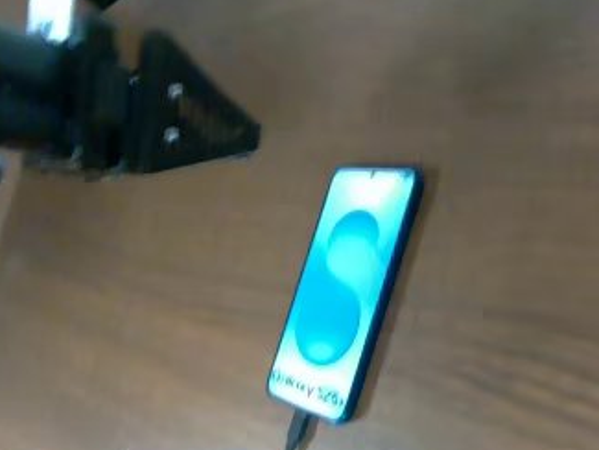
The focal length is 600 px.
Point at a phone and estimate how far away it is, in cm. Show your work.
Position in the image: (371, 203)
Edge pixels: (306, 410), (381, 168)
Apparent size = sqrt((381 - 306)^2 + (410 - 168)^2) = 253 px
Actual size ≈ 15.8 cm
Depth = focal length * actual size / apparent size = 600 * 15.8 / 253 = 37.5 cm
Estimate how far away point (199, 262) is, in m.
0.50
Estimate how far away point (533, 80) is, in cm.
33.6
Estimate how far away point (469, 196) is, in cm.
34.3
